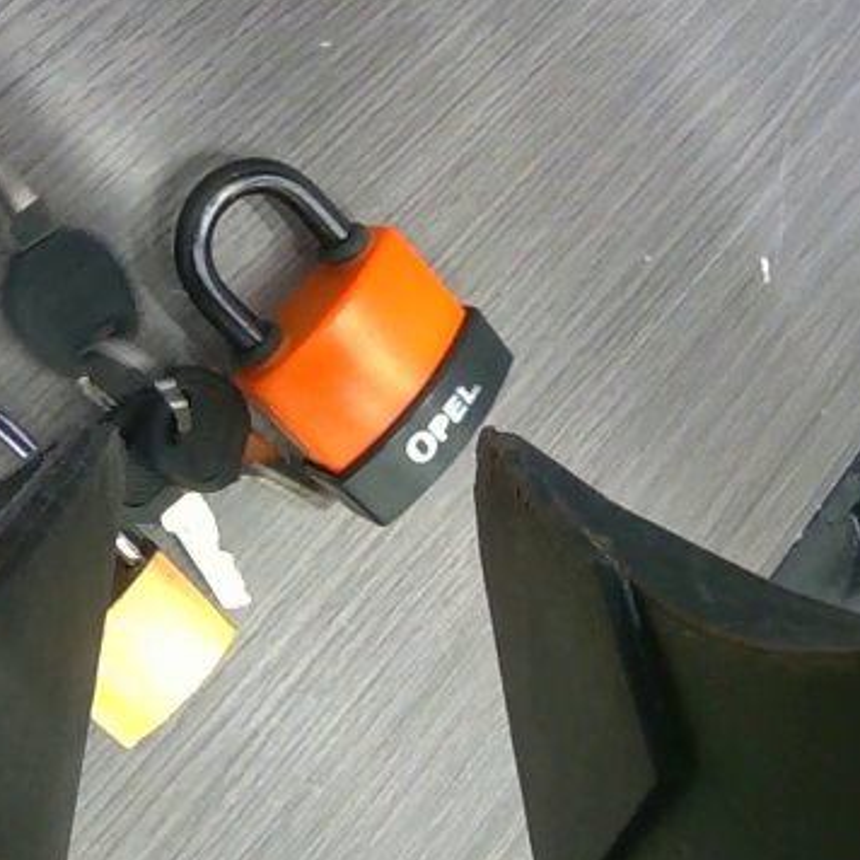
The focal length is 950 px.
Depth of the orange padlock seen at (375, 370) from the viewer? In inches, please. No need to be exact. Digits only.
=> 7
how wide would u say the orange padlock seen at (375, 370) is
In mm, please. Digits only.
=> 41
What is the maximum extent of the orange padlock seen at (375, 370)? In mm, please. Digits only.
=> 71
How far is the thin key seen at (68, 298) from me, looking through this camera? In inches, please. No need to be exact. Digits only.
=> 6
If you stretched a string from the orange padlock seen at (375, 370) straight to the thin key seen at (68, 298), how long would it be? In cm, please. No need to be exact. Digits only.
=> 6
